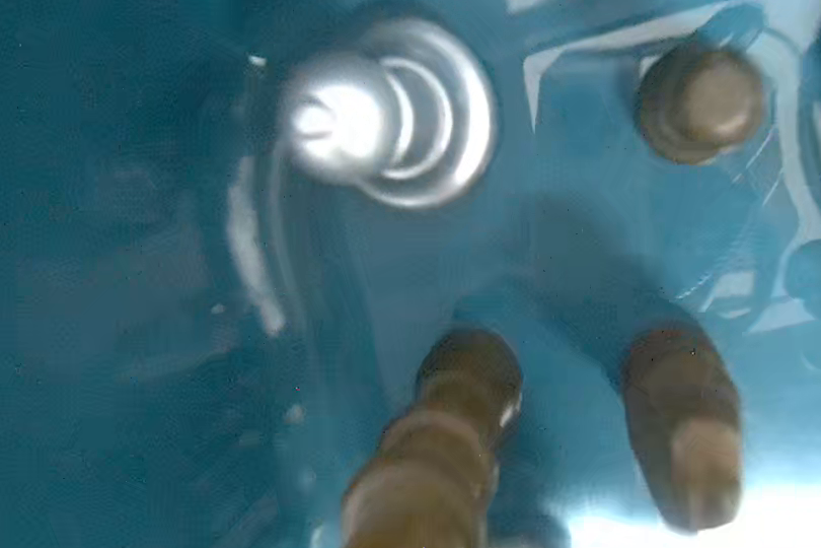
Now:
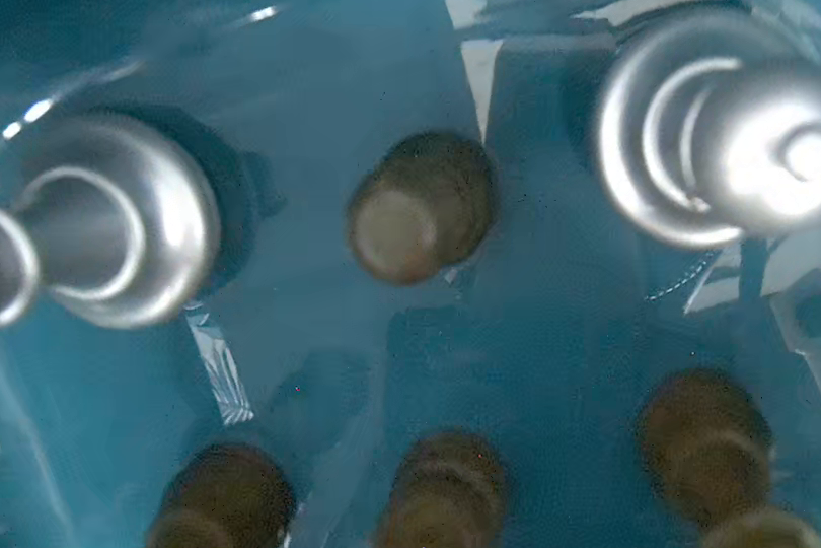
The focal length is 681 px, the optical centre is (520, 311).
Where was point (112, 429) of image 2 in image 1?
[373, 309]
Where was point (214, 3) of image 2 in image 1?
out of view
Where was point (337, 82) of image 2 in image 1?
out of view
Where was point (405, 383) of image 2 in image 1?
[642, 272]
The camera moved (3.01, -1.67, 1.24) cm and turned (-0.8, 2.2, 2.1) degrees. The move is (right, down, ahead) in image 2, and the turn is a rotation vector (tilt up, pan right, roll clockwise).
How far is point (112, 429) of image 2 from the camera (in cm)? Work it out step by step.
Same point in image 1: (373, 309)
Lens distortion: small
Without the rotation = (373, 309) rotated by (0.8, -2.2, -2.1) degrees = (345, 305)
Parallax in x = 345 - 112 = 233 px
Pixels from centre = 345 - 520 = -175 px
Depth = (focal length * move right - pixels from centre * move ahead) / parallax = (681 * 3.01 - (-175) * 1.24) / 233 = (2049.81 - (-217)) / 233 = 2266.81 / 233 = 9.7 cm
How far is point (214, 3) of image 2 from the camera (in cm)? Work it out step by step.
Same point in image 1: out of view, so can't triangulate
Depth by eye: about 8.0 cm
